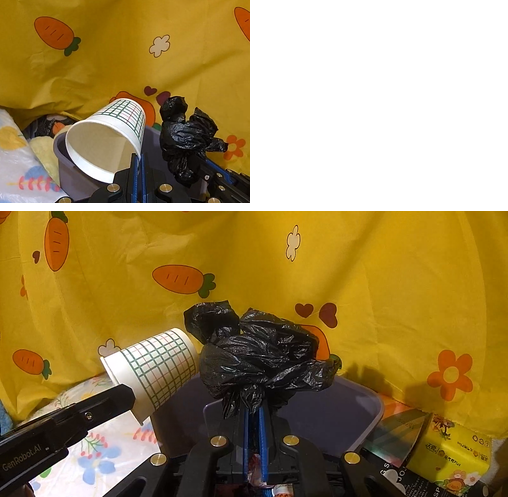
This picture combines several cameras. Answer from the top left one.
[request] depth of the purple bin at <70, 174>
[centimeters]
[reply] Roughly 18.3cm
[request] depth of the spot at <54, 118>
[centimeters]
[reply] Roughly 48.8cm
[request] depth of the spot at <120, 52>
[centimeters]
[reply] Roughly 46.9cm
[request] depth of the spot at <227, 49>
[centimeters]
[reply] Roughly 31.3cm
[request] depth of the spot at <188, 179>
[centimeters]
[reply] Roughly 16.2cm
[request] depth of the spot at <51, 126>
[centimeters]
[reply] Roughly 46.3cm
